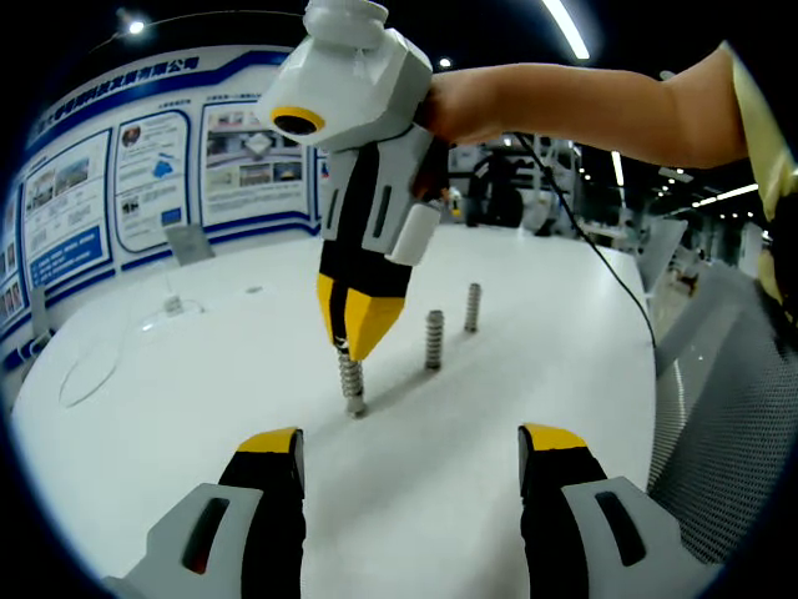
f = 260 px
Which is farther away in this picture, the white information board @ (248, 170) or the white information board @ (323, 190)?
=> The white information board @ (323, 190).
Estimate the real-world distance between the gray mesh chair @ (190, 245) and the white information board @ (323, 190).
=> 132.2 cm.
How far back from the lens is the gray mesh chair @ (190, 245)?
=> 109.6 cm.
